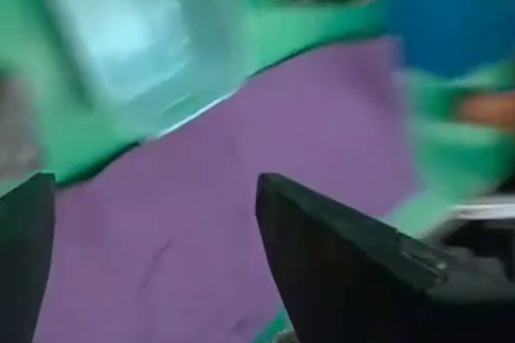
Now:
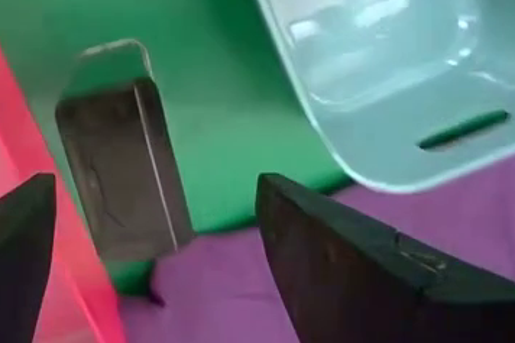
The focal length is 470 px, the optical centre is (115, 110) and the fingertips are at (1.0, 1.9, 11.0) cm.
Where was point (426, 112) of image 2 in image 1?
[166, 98]
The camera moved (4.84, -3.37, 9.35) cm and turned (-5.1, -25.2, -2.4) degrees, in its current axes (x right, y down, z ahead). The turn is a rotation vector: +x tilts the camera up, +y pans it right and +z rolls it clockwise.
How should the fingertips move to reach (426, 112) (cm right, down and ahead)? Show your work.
Same point in image 1: (166, 98)
Lens distortion: small
Without the rotation = (166, 98) rotated by (5.1, 25.2, 2.4) degrees = (405, 57)
Disparity in y = 57 - 112 = -55 px
Pixels from centre = 57 - 110 = -53 px
Depth = (focal length * move down - pixels from centre * move ahead) / disparity = (470 * (-3.37) - (-53) * 9.35) / (-55) = (-1583.9 - (-495.55)) / (-55) = -1088.35 / (-55) = 19.8 cm
Right of the camera = (x - centre x) * depth / focal length = (426 - 115) * 19.8 / 470 = 13.1 cm
Down from the camera = (y - centre y) * depth / focal length = (112 - 110) * 19.8 / 470 = 0.1 cm
Offset = (right, down, depth) - fingertips = (13.1, 0.1, 19.8) - (1.0, 1.9, 11.0) = (12.1, -1.8, 8.8) cm
Would the fingertips close on that exact spot? no
